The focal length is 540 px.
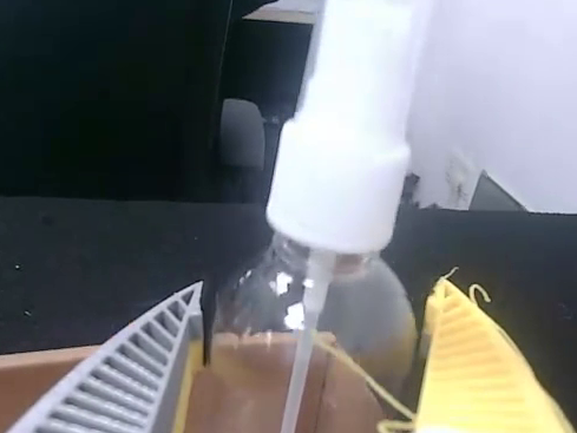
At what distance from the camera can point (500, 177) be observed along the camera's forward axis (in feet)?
3.878

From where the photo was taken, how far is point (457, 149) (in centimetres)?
135.5

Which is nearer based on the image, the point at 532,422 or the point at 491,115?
the point at 532,422

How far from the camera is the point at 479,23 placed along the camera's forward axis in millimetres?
1231

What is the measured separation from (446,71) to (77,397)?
1429 millimetres

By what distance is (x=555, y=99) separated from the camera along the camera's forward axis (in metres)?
1.007

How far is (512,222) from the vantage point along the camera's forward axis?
0.382m

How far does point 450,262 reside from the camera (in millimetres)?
324

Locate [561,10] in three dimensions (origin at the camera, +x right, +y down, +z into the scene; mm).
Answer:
(491, -373, 983)

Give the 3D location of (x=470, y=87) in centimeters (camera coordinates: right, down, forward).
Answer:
(42.9, -30.5, 128.5)

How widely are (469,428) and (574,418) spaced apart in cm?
18.3

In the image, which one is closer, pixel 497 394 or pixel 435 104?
pixel 497 394

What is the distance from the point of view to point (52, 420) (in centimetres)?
8.0

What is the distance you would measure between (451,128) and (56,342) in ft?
4.221

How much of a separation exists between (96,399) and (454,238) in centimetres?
29.7

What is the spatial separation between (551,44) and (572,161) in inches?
8.85

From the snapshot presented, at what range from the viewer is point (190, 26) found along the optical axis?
0.443 metres

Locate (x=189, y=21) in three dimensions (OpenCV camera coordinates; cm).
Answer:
(-8.3, -16.2, 44.1)

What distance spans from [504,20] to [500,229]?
93.3cm

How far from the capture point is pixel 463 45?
130.3 centimetres
